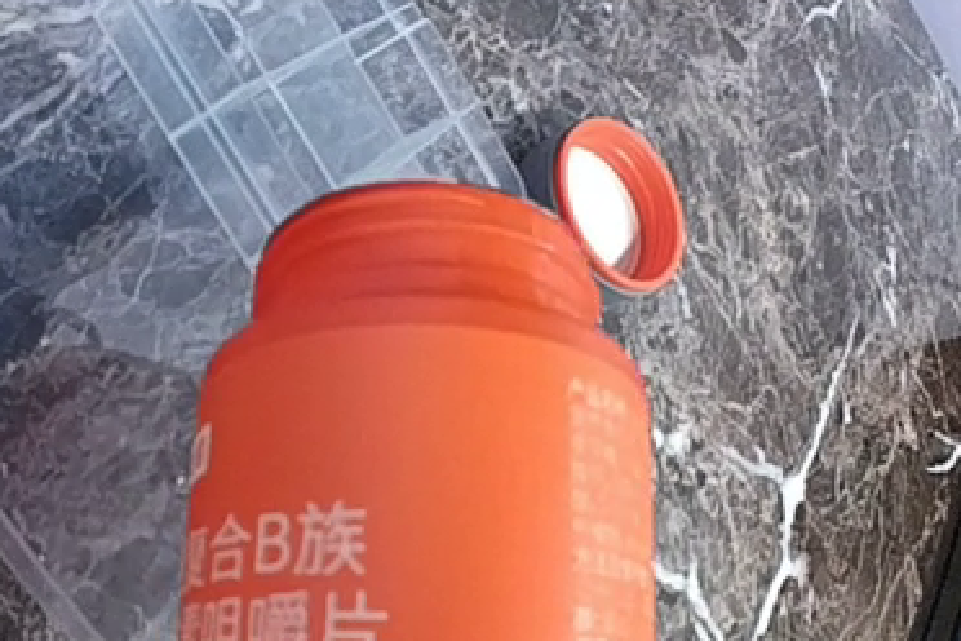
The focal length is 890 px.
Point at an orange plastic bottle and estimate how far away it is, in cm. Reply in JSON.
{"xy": [417, 631], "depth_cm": 7.0}
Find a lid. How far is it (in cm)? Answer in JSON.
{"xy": [32, 68], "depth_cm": 16.8}
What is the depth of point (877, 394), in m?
0.338
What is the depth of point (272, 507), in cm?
7.7
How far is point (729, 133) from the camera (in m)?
0.309
